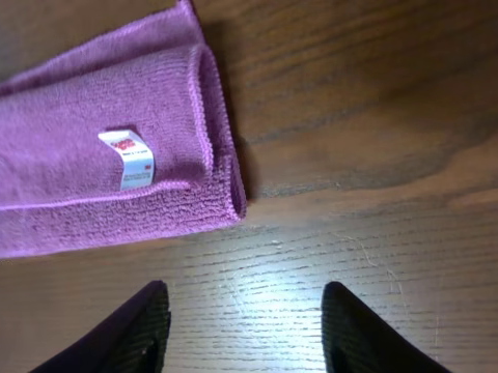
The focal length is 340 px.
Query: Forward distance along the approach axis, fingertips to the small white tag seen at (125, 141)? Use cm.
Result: 10.1 cm
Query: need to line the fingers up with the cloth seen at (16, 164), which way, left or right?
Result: left
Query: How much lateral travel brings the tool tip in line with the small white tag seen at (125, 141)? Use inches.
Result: left 2.5 in
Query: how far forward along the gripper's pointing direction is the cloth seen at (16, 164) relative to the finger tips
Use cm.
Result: 12.6 cm
